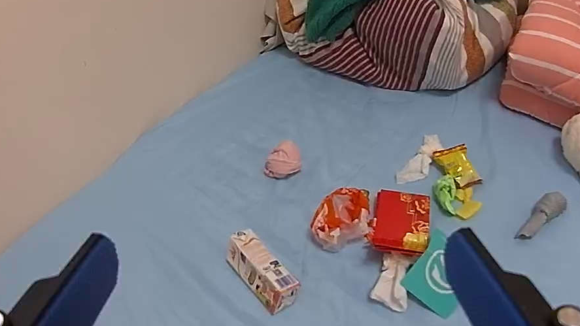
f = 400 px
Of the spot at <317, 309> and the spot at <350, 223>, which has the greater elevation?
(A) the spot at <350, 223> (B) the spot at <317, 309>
A
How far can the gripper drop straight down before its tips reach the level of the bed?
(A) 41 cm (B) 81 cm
A
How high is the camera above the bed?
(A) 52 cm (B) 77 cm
A
